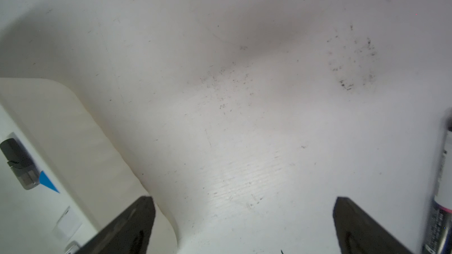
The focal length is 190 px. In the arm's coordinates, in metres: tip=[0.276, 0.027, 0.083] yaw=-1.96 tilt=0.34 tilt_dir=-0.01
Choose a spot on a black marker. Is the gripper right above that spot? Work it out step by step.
Black marker: pixel (451, 189)
Where the gripper would land: (250, 146)
Offset right in the image ≈ 0.153 m
Offset up in the image ≈ -0.018 m
Image right, in the arm's axes = (cos(yaw), sin(yaw)) = (cos(-1.96), sin(-1.96)) = (-0.379, -0.925)
Image up, in the arm's axes = (-sin(yaw), cos(yaw)) = (0.925, -0.379)
Move = offset right · image right + offset up · image up = 0.153 · (-0.379, -0.925) + (-0.018) · (0.925, -0.379) = (-0.075, -0.135) m
Goal = tip + move = (0.276, 0.027) + (-0.075, -0.135) = (0.201, -0.108) m
Distance to move = √((-0.075)² + (-0.135)²) = 0.154 m
Lined up (within 0.02 m)? 0.154 ≥ 0.02, so no
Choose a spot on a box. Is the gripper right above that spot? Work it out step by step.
Box: pixel (55, 118)
Where the gripper would land: (250, 146)
Offset right in the image ≈ -0.149 m
Offset up in the image ≈ 0.028 m
Image right, in the arm's axes = (cos(yaw), sin(yaw)) = (cos(-1.96), sin(-1.96)) = (-0.379, -0.925)
Image up, in the arm's axes = (-sin(yaw), cos(yaw)) = (0.925, -0.379)
Move = offset right · image right + offset up · image up = -0.149 · (-0.379, -0.925) + 0.028 · (0.925, -0.379) = (0.082, 0.127) m
Goal = tip + move = (0.276, 0.027) + (0.082, 0.127) = (0.358, 0.154) m
Distance to move = √(0.082² + 0.127²) = 0.151 m
Lined up (within 0.02 m)? 0.151 ≥ 0.02, so no
